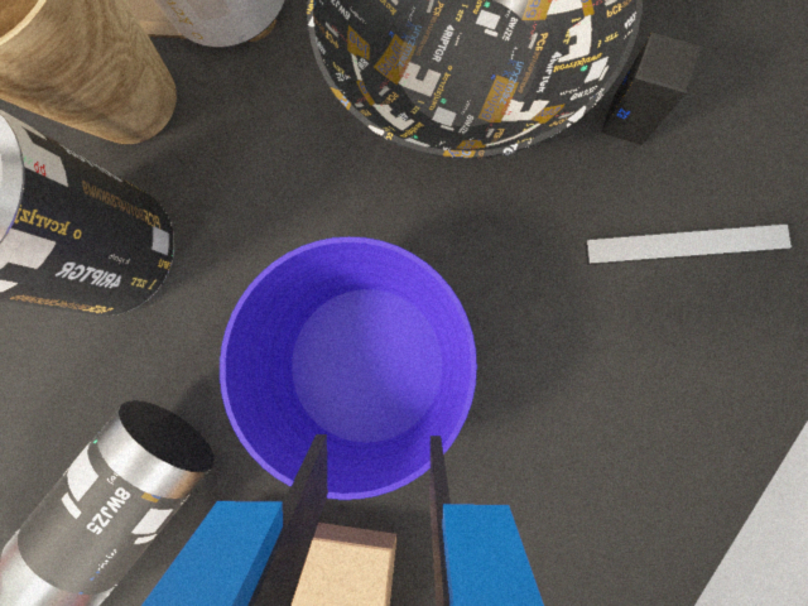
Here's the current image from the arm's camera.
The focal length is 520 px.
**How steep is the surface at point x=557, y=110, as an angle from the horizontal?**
roughly 54 deg

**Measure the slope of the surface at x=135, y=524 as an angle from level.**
roughly 51 deg

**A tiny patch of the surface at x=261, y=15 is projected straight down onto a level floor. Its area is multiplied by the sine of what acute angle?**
roughly 0 deg

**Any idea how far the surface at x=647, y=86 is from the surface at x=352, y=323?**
roughly 17.4 cm

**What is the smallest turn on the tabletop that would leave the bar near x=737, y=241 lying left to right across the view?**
roughly 3 deg

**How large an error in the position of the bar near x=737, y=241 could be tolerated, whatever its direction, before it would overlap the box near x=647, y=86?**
roughly 4.9 cm

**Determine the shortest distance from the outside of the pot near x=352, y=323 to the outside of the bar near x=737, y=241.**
roughly 7.8 cm

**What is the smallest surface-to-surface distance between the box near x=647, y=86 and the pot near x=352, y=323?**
roughly 11.8 cm

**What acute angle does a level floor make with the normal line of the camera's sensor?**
roughly 81 deg

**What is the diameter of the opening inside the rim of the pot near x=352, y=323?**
roughly 10.4 cm

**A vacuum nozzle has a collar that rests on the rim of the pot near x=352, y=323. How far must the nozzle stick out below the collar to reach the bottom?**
roughly 5.2 cm

